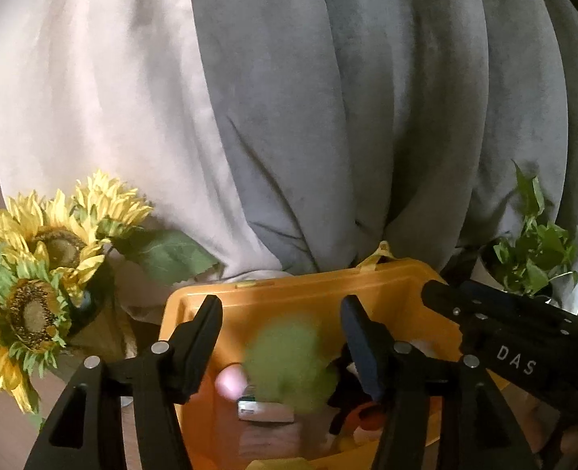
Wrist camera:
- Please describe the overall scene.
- A black gripper is positioned over an orange bin that holds several assorted items, including a blurred green object near the middle. Grey and whitish curtains hang behind the bin. Yellow flowers stand on the left, and a leafy green plant is on the right.
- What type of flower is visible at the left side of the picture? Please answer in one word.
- Sunflower
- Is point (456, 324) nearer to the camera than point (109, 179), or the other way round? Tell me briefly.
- That would be point (456, 324).
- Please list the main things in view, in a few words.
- Bin with assorted items, curtains, flowers, potted plant, gripper
